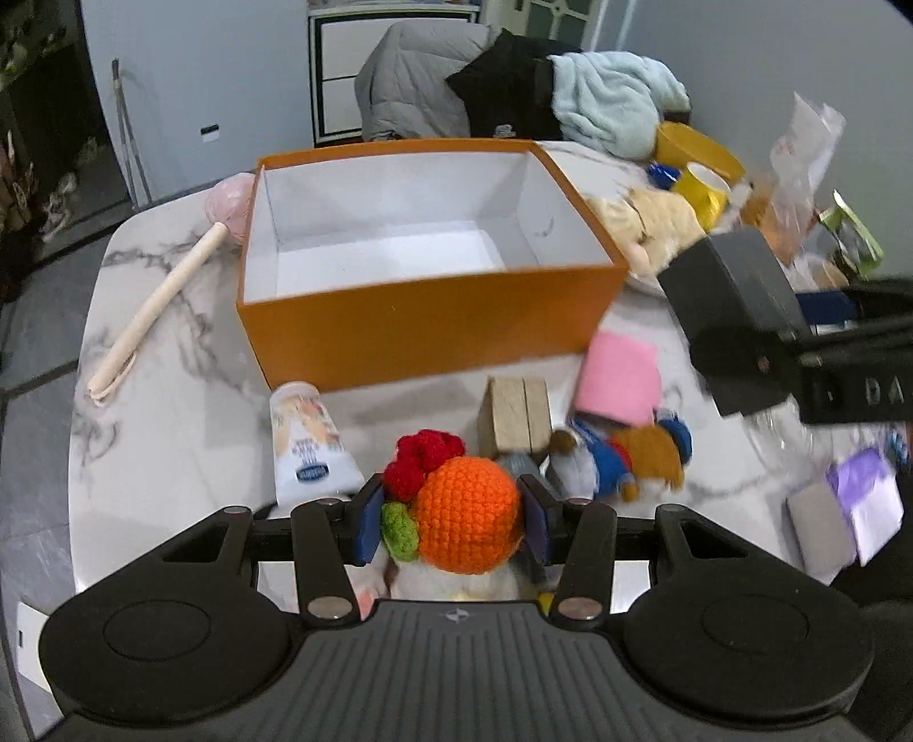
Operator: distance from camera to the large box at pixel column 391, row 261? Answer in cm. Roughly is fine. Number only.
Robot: 44
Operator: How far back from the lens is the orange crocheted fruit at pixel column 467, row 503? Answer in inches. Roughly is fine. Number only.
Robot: 5
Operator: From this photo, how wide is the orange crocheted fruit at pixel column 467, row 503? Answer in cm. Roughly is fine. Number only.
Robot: 3
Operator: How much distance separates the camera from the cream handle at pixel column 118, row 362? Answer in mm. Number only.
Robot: 316
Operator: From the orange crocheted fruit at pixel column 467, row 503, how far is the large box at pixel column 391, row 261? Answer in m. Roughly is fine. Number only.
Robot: 0.37
